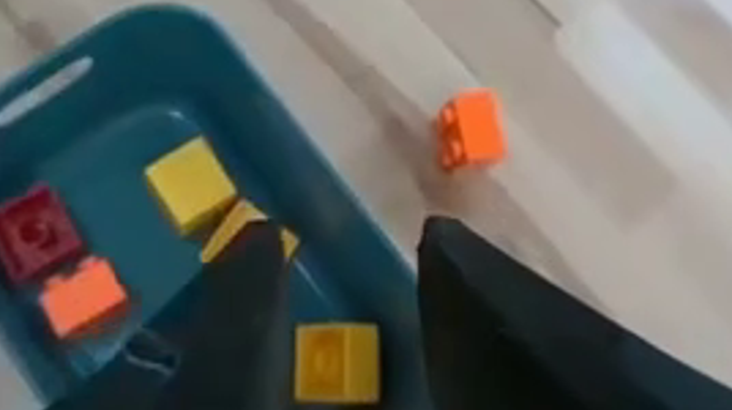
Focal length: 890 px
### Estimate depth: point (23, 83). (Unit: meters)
0.339 meters.

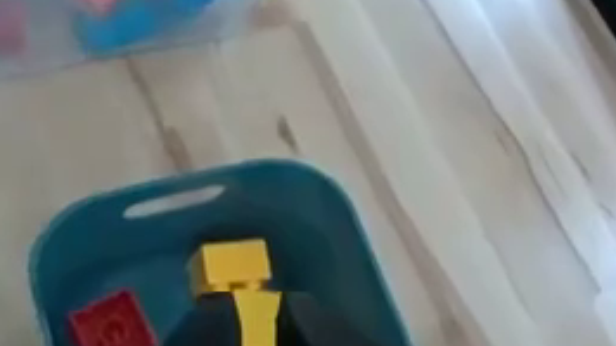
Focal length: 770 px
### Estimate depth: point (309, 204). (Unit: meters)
0.359 meters.

